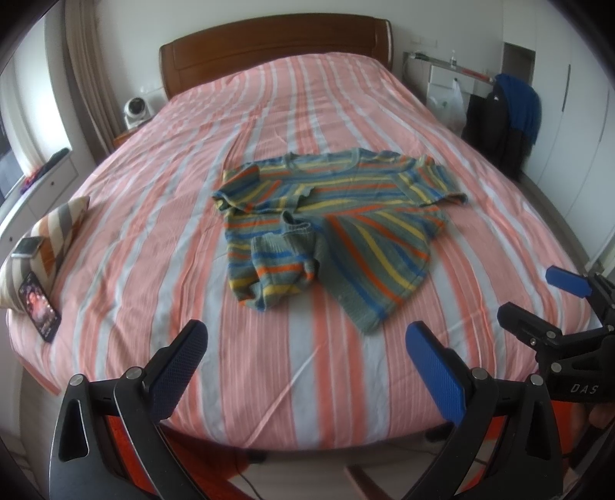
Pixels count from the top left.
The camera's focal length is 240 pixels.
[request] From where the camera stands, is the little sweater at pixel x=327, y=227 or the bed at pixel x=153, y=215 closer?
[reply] the little sweater
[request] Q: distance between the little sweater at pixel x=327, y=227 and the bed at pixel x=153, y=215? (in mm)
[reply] 368 millimeters
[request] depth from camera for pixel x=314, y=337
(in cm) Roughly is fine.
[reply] 25 centimeters
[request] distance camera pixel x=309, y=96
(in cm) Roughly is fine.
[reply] 97 centimeters
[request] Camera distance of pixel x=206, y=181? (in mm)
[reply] 474 millimeters
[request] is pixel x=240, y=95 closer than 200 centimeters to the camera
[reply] yes
